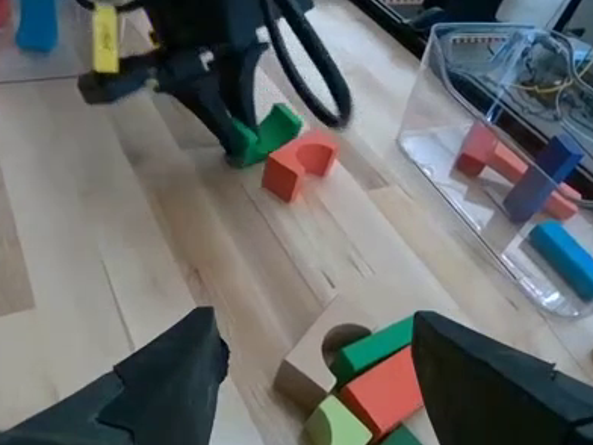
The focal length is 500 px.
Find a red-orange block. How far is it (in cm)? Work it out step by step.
Pixel: (306, 156)
Opposite edges: (266, 188), (331, 138)
Apparent size = √((331 - 266)² + (188 - 138)²) = 82 px
Real size ≈ 6.9 cm
Depth = focal length · real size / apparent size = 500 · 6.9 / 82 = 42.1 cm
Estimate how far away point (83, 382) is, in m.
0.26
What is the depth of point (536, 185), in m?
0.41
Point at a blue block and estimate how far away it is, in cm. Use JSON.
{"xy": [555, 244], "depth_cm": 39.8}
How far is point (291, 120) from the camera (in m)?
0.41
